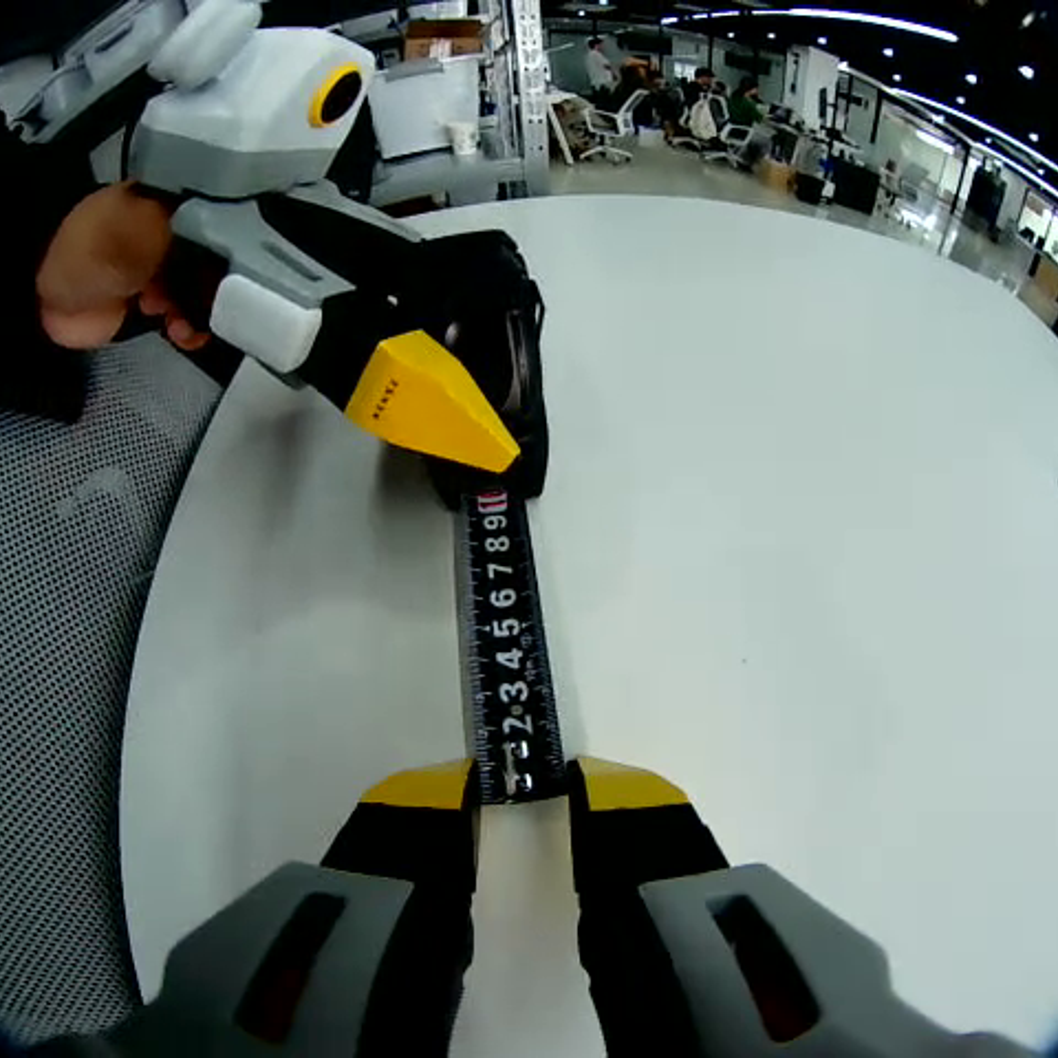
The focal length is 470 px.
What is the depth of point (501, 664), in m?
0.121
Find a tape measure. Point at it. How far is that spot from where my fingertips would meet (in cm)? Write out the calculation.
Where the fingertips would meet: pixel (526, 755), depth ≈ 12.5 cm
Tape measure: pixel (510, 706), depth ≈ 11.5 cm
Forward = object depth − fingertip depth = 11.5 − 12.5 = -1.0 cm
Right of the fingertips ≈ -0.5 cm
Down from the fingertips ≈ -1.9 cm
Distance = √(forward² + right² + down²) = √((-1.0)² + (-0.5)² + (-1.9)²) = 2.2 cm
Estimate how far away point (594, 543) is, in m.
0.164
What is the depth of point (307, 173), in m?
0.134
